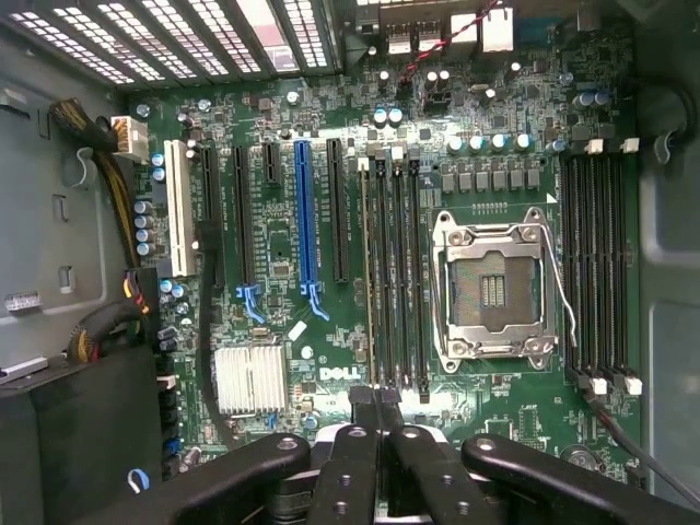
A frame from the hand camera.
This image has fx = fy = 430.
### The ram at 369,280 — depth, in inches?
10.9 in

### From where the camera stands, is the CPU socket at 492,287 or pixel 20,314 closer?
pixel 20,314

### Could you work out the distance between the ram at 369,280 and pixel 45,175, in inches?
7.4 in

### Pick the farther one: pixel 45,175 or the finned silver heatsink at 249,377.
the finned silver heatsink at 249,377

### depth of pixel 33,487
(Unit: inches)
7.0 in

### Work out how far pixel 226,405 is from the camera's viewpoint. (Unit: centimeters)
28.3 cm

